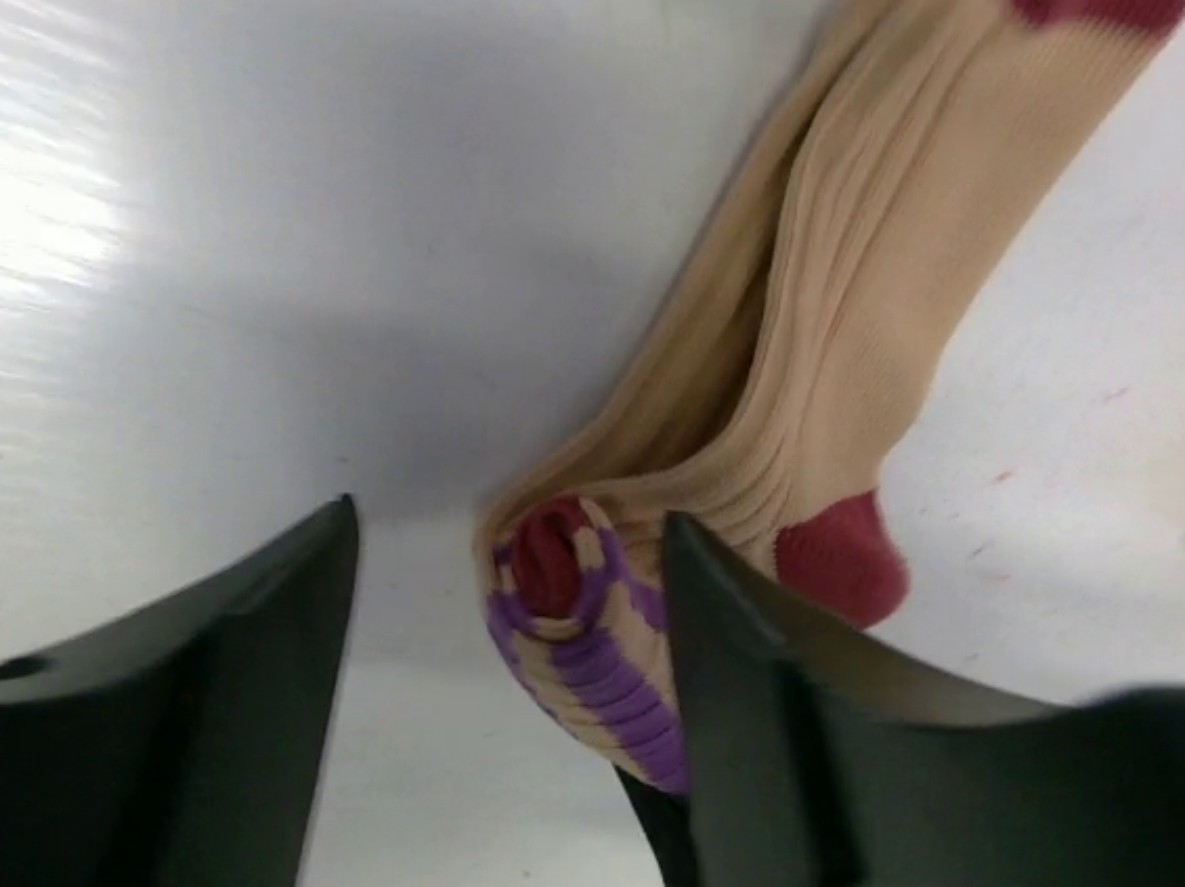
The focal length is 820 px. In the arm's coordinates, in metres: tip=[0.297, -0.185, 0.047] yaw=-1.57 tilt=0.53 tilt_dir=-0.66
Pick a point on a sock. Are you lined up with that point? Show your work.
Sock: pixel (976, 59)
Where the gripper would land: (457, 432)
Error right in the image ≈ 0.113 m
Error up in the image ≈ 0.076 m
Image right, in the arm's axes = (cos(yaw), sin(yaw)) = (cos(-1.57), sin(-1.57)) = (0.001, -1.000)
Image up, in the arm's axes = (-sin(yaw), cos(yaw)) = (1.000, 0.001)
Move = error right * image right + error up * image up = 0.113 * (0.001, -1.000) + 0.076 * (1.000, 0.001) = (0.076, -0.113) m
New position = tip + move = (0.297, -0.185) + (0.076, -0.113) = (0.373, -0.298) m
Distance to move = sqrt(0.076^2 + (-0.113)^2) = 0.136 m
Lined up (within 0.02 m)? 0.136 >= 0.02, so no
